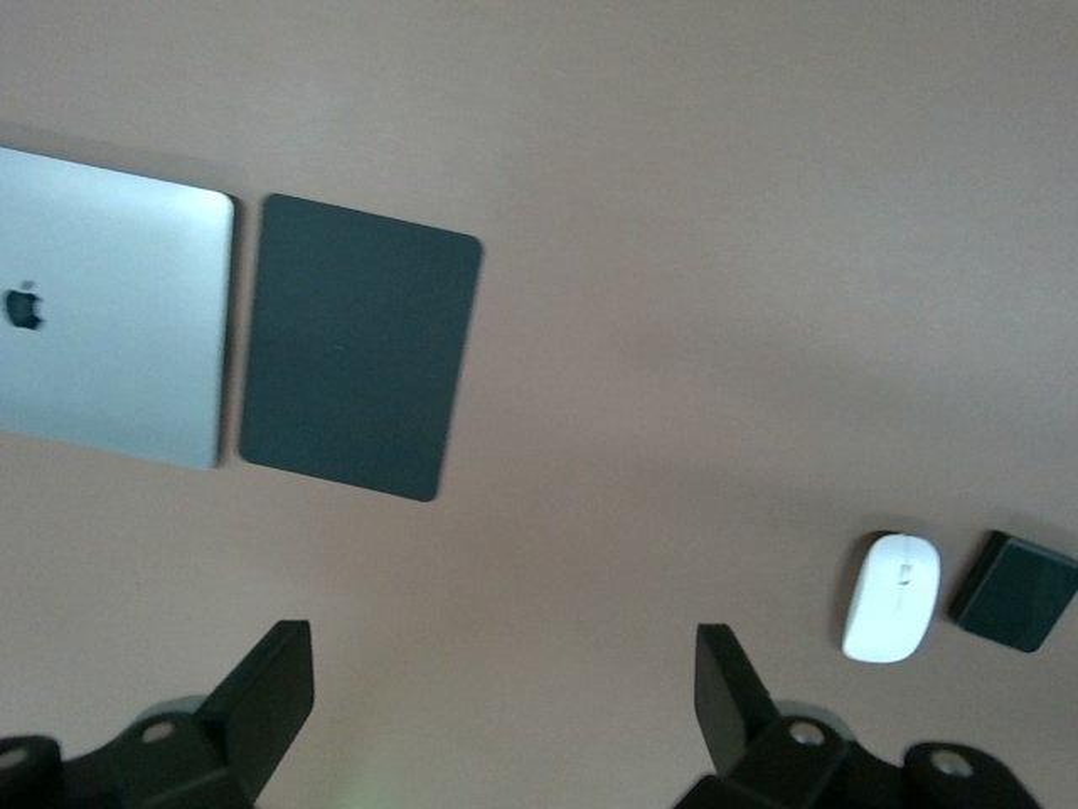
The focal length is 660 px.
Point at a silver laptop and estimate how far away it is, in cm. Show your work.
Location: (113, 260)
Endpoints: (99, 447), (117, 173)
Size in the image = sqrt((117 - 99)^2 + (447 - 173)^2) = 275 px
Actual size ≈ 20.9 cm
Distance from the camera = focal length * actual size / size in the image = 660 * 20.9 / 275 = 50.2 cm
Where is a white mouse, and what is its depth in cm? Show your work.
Location: (893, 607)
Endpoints: (854, 590), (932, 610)
Size in the image = sqrt((932 - 854)^2 + (610 - 590)^2) = 81 px
Actual size ≈ 6.1 cm
Distance from the camera = focal length * actual size / size in the image = 660 * 6.1 / 81 = 49.7 cm
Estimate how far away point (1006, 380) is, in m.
0.479
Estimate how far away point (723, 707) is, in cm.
12.7
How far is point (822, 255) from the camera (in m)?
0.461
